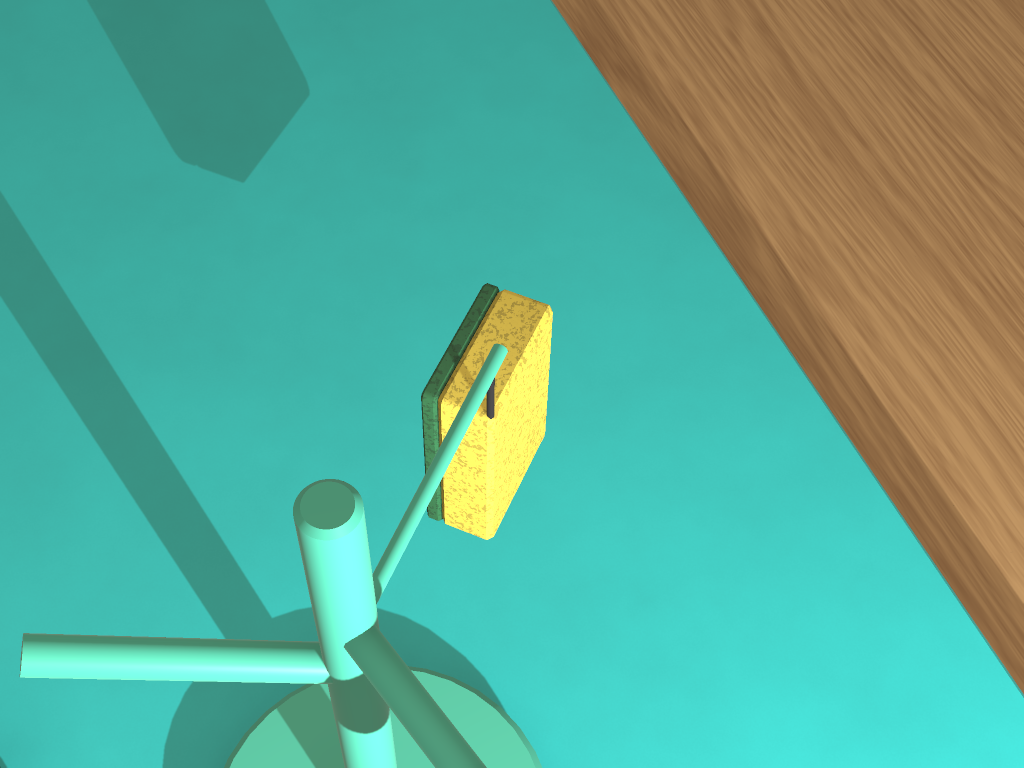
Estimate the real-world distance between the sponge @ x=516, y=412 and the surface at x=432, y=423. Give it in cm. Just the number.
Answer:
3.3
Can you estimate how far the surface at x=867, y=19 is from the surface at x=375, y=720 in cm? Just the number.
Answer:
143.3
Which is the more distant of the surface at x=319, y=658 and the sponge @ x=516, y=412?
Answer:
sponge @ x=516, y=412
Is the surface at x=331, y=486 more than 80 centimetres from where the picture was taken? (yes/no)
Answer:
No
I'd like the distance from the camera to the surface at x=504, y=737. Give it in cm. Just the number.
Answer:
61.6
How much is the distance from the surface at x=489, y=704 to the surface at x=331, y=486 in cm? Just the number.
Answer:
25.0
